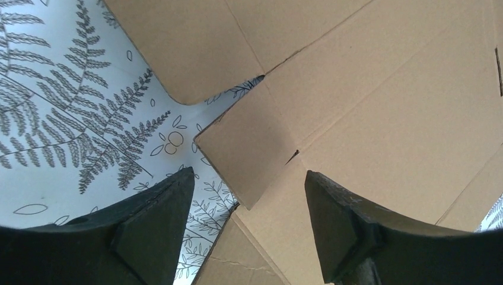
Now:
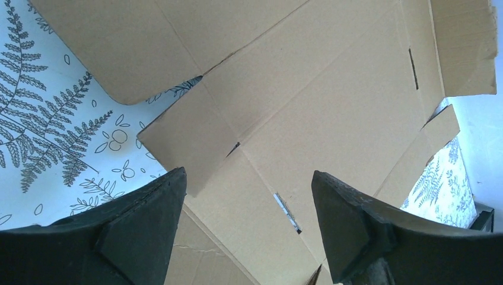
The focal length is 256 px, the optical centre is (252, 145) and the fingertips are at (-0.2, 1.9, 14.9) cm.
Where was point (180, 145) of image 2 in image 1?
[236, 150]
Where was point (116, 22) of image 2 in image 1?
[180, 14]
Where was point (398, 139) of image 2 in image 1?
[474, 154]
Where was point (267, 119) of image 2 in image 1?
[330, 125]
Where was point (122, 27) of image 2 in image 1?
[186, 20]
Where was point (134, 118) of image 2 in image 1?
[192, 120]
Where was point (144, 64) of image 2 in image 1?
[205, 61]
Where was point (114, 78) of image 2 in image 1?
[174, 75]
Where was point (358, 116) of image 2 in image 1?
[430, 126]
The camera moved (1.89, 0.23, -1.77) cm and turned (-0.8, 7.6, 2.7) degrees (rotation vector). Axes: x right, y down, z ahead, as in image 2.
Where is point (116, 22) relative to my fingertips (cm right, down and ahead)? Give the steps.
Same point in image 1: (180, 14)
Lens distortion: small, but the shift is too small to rely on once the turn is undone
Estimated depth: about 13.9 cm
Right of the camera: about -7.5 cm
Down from the camera: about -6.8 cm
Offset = (right, down, depth) - fingertips = (-7.5, -6.8, 13.9) - (-0.2, 1.9, 14.9) = (-7.3, -8.7, -1.0) cm
Would the fingertips close on that exact spot? no
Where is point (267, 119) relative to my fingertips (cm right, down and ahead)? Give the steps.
Same point in image 1: (330, 125)
Lens distortion: small
Corrected for the turn = (330, 125) rotated by (0.8, -7.6, -2.7) degrees = (293, 119)
Shift in x = 293 - 267 = 26 px
Pixels from centre = 293 - 252 = 41 px
Depth = (focal length * move right - pixels from centre * move ahead) / shift = (256 * 1.89 - 41 * (-1.77)) / 26 = (483.84 - (-72.57)) / 26 = 556.41 / 26 = 21.4 cm
Right of the camera = (x - centre x) * depth / focal length = (267 - 252) * 21.4 / 256 = 1.3 cm
Down from the camera = (y - centre y) * depth / focal length = (119 - 145) * 21.4 / 256 = -2.2 cm
Offset = (right, down, depth) - fingertips = (1.3, -2.2, 21.4) - (-0.2, 1.9, 14.9) = (1.5, -4.1, 6.5) cm
Would the fingertips close on that exact spot? no
